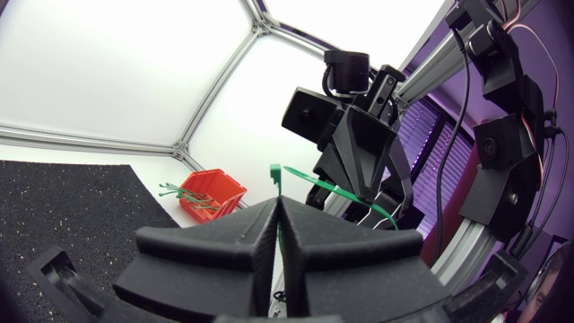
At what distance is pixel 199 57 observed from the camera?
28.65 inches

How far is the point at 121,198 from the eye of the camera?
39.7 cm

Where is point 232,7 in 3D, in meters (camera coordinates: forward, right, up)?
(0.684, -0.189, 0.573)

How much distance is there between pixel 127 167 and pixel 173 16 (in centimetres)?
51.2

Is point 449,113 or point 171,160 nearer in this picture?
point 171,160

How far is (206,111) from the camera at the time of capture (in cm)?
92.1

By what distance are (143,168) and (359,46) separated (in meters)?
0.90

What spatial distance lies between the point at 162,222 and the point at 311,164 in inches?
22.93

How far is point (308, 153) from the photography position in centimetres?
81.5

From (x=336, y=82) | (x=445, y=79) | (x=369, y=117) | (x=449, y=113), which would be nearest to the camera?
(x=369, y=117)

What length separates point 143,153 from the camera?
27.30 inches

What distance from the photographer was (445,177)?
2082 millimetres

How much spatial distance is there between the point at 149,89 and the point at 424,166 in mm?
2835

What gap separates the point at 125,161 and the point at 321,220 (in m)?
0.74

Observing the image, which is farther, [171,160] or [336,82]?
[171,160]

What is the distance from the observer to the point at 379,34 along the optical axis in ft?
1.66

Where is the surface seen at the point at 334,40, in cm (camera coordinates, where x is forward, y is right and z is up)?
(70.2, 22.2, 41.5)

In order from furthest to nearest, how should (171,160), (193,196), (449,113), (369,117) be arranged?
(449,113)
(171,160)
(193,196)
(369,117)

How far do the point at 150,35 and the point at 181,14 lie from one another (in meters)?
0.13

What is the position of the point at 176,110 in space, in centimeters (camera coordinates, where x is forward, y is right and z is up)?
(79.3, -44.2, 15.4)

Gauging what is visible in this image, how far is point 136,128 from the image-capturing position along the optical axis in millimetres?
644

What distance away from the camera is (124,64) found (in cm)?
45.2

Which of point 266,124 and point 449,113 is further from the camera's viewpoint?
point 449,113
